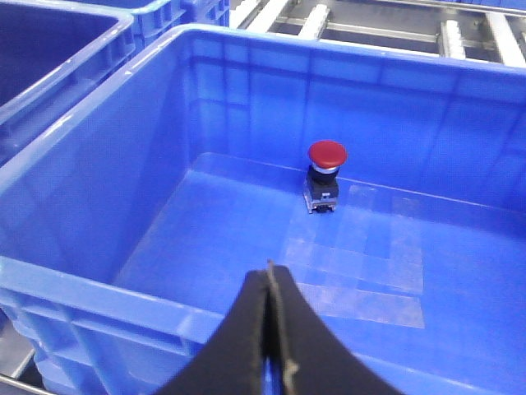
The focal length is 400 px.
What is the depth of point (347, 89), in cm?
38.6
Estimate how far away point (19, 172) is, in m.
0.243
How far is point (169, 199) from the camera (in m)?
0.430
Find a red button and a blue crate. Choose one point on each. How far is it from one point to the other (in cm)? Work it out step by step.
Red button: pixel (327, 154), depth ≈ 38.0 cm
Blue crate: pixel (159, 192), depth ≈ 40.9 cm
Offset in the image plane ≈ 17.0 cm
Depth offset = 40.9 − 38.0 = 2.9 cm
Total distance = √(offset in the image plane² + depth offset²) = √(17.0² + 2.9²) = 17.2 cm
